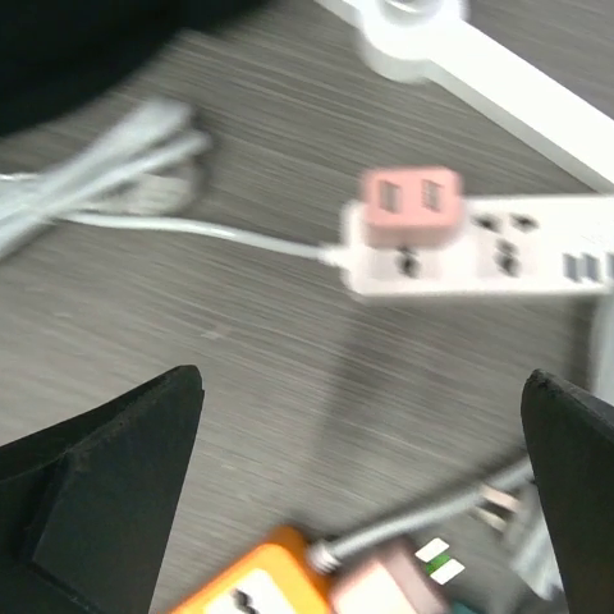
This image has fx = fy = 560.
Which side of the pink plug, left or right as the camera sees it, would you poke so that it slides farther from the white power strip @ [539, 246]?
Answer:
right
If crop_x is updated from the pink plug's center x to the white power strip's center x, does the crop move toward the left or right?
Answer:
right
